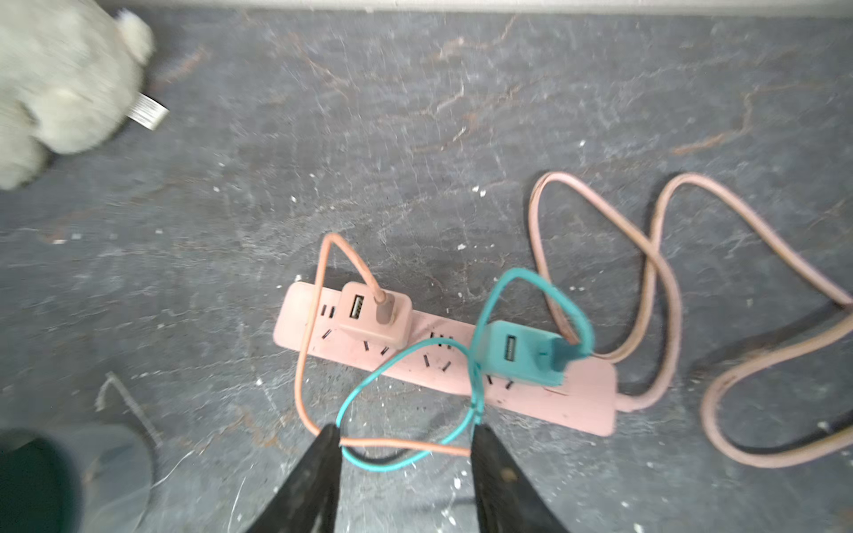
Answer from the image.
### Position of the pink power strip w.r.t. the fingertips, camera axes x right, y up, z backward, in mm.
(108, -32, -97)

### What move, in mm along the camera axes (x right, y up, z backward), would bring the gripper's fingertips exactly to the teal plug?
(60, 8, -61)

